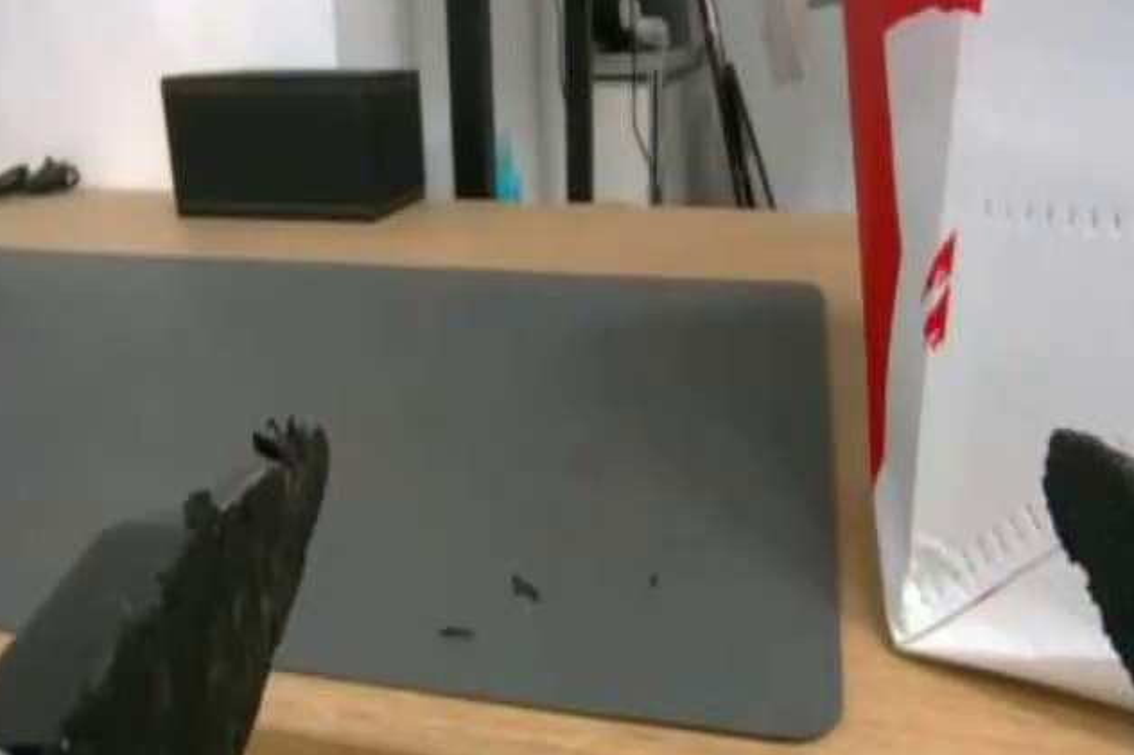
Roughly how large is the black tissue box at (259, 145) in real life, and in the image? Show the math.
True size: about 22.8 cm
Endpoints: (169, 145), (422, 145)
Size in the image = 422 - 169 = 253 px
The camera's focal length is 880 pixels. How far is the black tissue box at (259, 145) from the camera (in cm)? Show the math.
Distance from the camera = focal length * true size / size in the image = 880 * 22.8 / 253 = 79.3 cm
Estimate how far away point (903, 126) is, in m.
0.243
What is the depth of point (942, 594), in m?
0.249
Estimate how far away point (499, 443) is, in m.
0.395
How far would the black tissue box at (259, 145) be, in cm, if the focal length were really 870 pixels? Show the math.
Distance from the camera = focal length * true size / size in the image = 870 * 22.8 / 253 = 78.4 cm
